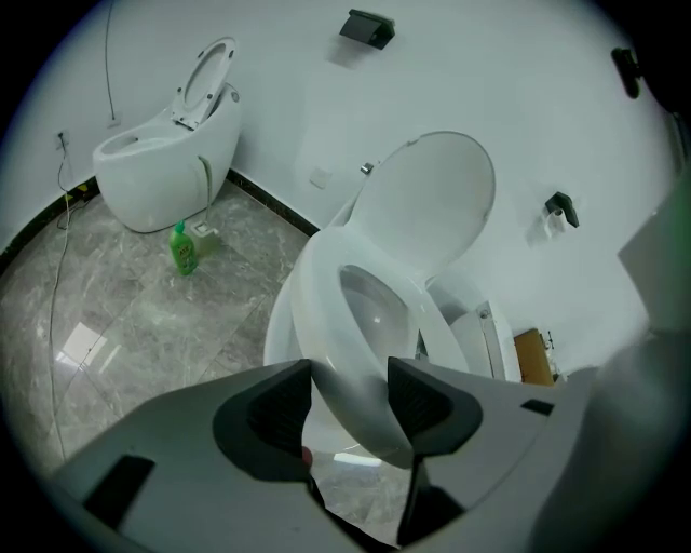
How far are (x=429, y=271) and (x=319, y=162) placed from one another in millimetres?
693

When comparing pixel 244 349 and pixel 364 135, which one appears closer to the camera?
pixel 244 349

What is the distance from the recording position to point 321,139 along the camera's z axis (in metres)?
0.61

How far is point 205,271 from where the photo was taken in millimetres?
542

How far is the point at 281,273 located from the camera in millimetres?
732

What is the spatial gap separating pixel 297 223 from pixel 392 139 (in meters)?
0.67

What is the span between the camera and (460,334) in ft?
2.35

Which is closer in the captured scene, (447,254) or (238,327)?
(447,254)

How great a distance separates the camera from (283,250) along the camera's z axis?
0.81m

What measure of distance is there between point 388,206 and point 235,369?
688 mm

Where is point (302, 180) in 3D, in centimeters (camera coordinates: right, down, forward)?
(-23.2, -50.7, 76.4)

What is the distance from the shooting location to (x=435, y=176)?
0.35 m

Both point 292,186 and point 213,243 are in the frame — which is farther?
point 292,186

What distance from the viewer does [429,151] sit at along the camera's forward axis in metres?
0.32

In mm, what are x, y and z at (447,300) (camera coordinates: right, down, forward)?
(627, 145, 923)

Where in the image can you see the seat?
(323,314)

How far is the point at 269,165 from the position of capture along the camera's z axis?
2.477 ft

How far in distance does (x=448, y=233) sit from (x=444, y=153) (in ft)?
0.70
